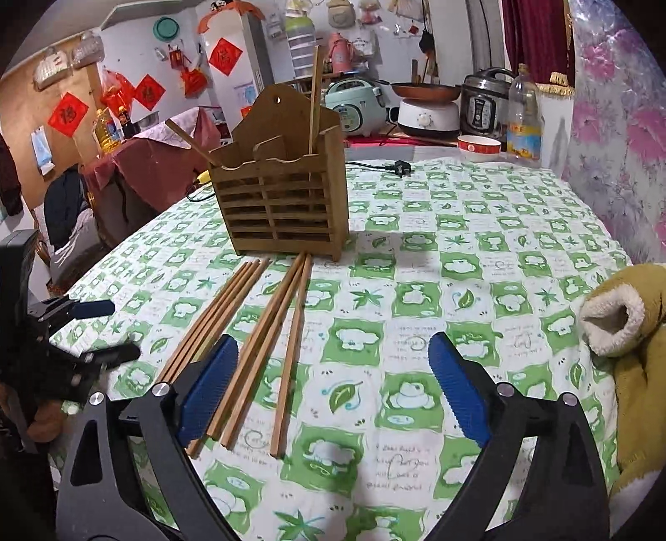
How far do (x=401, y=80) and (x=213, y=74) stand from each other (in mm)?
1855

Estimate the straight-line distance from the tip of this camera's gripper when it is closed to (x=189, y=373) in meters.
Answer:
0.075

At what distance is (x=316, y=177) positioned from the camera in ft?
0.762

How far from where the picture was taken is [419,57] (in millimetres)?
1578

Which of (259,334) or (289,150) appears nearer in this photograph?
(259,334)

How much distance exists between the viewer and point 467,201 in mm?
355

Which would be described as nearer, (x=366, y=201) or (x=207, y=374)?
(x=207, y=374)

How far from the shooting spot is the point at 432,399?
0.143 meters

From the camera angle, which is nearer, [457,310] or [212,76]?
[457,310]

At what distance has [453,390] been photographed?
81mm

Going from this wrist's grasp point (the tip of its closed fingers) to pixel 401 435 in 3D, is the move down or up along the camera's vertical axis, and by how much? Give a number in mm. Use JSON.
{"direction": "down", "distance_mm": 67}

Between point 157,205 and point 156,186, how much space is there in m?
0.129

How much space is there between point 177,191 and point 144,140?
489 millimetres

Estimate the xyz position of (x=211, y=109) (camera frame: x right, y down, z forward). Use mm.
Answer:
(-1421, -1828, 2321)

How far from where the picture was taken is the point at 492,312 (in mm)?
189

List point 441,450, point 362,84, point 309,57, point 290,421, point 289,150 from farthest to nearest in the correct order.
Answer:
point 309,57 > point 362,84 > point 289,150 > point 290,421 > point 441,450

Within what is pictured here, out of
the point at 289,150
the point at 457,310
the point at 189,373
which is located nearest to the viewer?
the point at 189,373

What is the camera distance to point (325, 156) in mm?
217

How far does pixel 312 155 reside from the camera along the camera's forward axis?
0.714 ft

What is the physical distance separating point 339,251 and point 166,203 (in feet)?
5.644

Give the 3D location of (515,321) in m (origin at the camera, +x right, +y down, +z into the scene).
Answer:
(0.155, 0.047, 0.175)

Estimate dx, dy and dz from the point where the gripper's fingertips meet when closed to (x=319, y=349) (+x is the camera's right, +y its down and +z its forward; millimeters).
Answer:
(-12, 28, 63)

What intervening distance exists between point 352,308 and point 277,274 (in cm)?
9.9

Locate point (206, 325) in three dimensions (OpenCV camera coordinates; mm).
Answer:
(-122, 56, 220)

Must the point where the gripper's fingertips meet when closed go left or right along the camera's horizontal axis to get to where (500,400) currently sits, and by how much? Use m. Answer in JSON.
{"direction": "right", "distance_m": 0.051}

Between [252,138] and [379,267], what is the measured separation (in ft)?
0.713

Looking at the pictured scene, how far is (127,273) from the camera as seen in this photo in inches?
12.70
